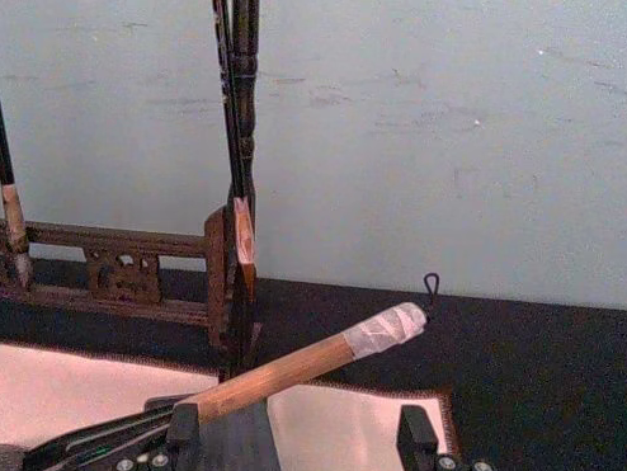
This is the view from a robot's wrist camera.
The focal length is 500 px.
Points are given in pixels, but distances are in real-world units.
[request] What's the distance between the spot at (x=89, y=47) and the spot at (x=123, y=184)?
[reply] The distance is about 12.1 centimeters.
[request] Is the distance from the camera to the spot at (x=123, y=184) smaller than the distance from the camera to the spot at (x=537, y=443)? Write 1 for yes and 0 for no.
[reply] 0
[request] Estimate the camera's range to the spot at (x=51, y=128).
[reply] It's about 44.7 centimeters away.
